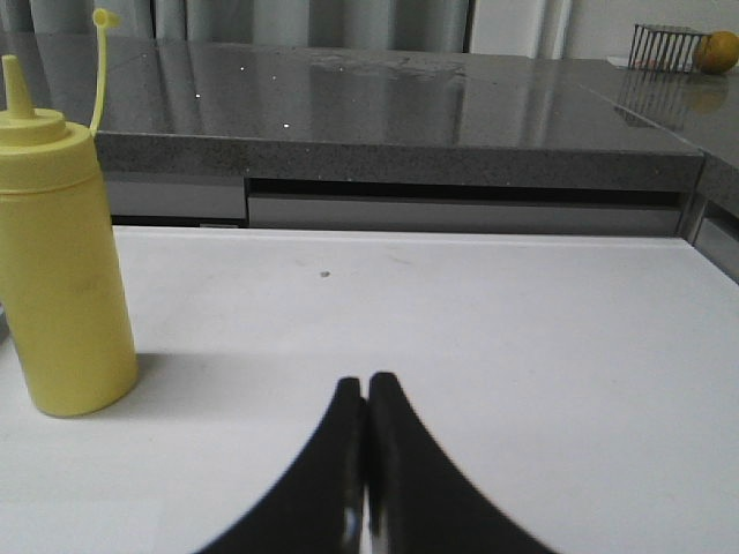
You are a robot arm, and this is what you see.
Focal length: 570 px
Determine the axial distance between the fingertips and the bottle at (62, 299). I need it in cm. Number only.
18.3
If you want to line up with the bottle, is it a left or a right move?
left
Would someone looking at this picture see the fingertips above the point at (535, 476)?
yes
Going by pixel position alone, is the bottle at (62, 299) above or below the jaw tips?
above
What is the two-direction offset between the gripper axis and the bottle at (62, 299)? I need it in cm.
16.7 to the left and 5.5 down
